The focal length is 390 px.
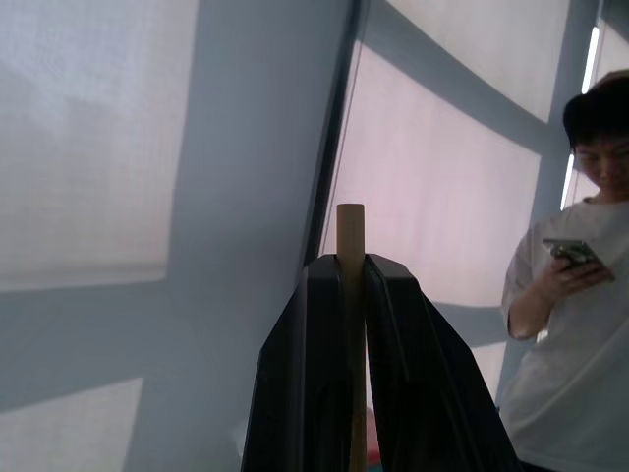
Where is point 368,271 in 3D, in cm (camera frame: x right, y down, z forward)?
(1.3, 0.8, 9.1)

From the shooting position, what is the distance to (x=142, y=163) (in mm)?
721

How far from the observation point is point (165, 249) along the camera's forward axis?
30.76 inches

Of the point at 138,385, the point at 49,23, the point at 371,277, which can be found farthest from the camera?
the point at 138,385

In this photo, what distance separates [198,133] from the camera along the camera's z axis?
0.769 metres

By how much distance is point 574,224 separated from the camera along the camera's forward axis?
90.1 centimetres

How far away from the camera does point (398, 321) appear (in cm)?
6.9

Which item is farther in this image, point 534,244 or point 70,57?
point 534,244

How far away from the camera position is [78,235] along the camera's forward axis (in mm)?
678

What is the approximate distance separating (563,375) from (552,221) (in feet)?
1.186

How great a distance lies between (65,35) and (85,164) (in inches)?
8.02

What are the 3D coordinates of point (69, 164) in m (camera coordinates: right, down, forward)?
(-0.415, -0.124, 0.650)

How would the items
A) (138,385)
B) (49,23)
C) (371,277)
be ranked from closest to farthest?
(371,277) < (49,23) < (138,385)

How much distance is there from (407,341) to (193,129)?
777mm

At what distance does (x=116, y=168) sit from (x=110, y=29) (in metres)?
0.232

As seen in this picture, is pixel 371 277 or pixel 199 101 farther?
pixel 199 101

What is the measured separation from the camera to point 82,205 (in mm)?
673

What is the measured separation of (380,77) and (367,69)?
0.053 meters

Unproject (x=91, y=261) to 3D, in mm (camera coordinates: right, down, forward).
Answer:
(-405, 42, 700)

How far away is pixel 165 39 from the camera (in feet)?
2.292

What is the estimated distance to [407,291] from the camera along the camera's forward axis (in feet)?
0.248
